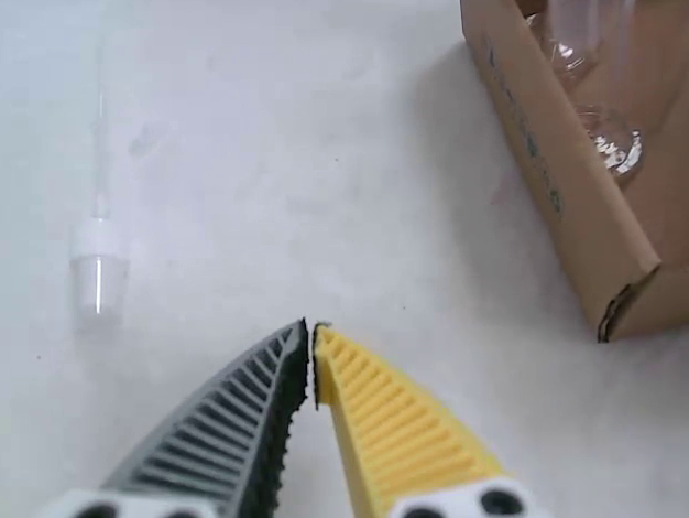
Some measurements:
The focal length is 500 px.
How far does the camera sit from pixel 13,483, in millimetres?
Roughly 206 millimetres.
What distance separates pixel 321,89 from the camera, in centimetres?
28.8 centimetres from the camera.
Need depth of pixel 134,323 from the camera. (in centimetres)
Somewhere near 22.7 centimetres.
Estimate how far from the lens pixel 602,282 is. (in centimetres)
Close to 17.7 centimetres.
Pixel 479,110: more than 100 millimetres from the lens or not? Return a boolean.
True
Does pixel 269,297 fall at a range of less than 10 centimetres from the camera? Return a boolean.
False
